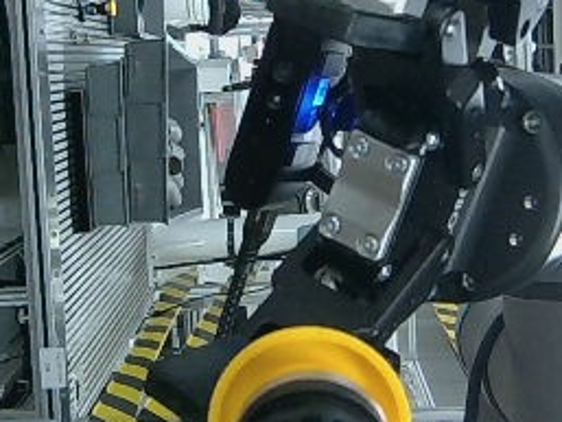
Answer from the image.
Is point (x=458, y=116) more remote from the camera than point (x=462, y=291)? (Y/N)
N
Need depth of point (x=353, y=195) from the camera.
10.2 inches
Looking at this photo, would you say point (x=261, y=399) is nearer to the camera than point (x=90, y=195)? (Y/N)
Y
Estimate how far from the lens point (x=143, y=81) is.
78.6 inches
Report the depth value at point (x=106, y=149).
78.7 inches
